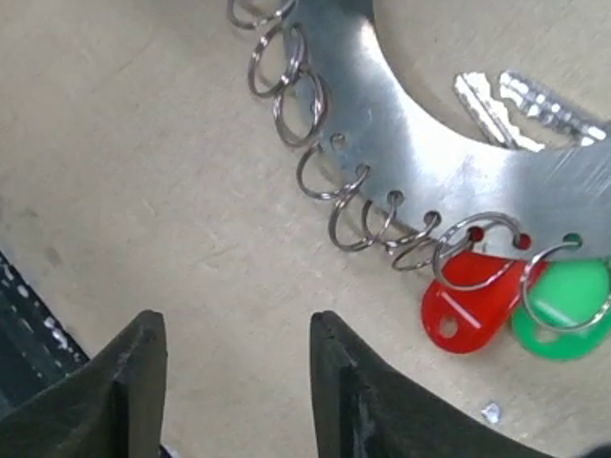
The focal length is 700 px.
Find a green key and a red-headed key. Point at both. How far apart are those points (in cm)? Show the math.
Green key: pixel (568, 295), depth ≈ 17.4 cm
Red-headed key: pixel (464, 316), depth ≈ 18.5 cm
Difference in the image plane ≈ 2.4 cm
Depth difference = 18.5 − 17.4 = 1.1 cm
Straight-line distance = √(difference in the image plane² + depth difference²) = √(2.4² + 1.1²) = 2.6 cm
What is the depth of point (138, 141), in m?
0.236
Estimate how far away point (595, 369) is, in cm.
17.6
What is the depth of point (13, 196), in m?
0.268
